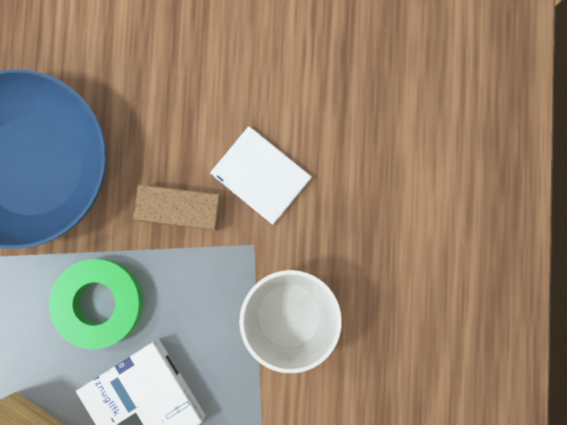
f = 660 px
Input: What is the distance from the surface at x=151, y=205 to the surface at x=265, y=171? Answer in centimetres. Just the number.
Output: 9.0
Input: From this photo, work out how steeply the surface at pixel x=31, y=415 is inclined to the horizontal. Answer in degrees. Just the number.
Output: 90
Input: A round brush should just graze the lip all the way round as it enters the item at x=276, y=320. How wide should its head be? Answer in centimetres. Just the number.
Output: 6.5
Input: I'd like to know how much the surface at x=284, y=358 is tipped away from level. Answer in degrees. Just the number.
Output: 78
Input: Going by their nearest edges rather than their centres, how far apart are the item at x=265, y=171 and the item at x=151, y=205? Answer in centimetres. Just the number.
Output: 0.8
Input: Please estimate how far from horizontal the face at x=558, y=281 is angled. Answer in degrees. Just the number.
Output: 90
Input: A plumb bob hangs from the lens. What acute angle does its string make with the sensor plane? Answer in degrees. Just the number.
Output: 86
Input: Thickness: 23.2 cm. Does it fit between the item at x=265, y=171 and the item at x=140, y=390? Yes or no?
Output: No
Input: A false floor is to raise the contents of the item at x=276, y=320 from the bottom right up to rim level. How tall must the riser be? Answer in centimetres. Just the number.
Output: 4.9
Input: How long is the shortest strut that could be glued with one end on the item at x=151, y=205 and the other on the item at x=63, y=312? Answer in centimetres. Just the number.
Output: 3.6
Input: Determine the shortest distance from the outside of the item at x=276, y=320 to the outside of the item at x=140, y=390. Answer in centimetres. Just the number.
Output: 6.0
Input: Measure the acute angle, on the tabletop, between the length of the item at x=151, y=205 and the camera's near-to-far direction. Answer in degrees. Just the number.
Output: 87
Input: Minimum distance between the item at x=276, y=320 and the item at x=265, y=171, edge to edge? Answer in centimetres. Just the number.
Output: 4.1
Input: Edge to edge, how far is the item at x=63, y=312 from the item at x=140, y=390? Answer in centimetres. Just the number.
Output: 1.4
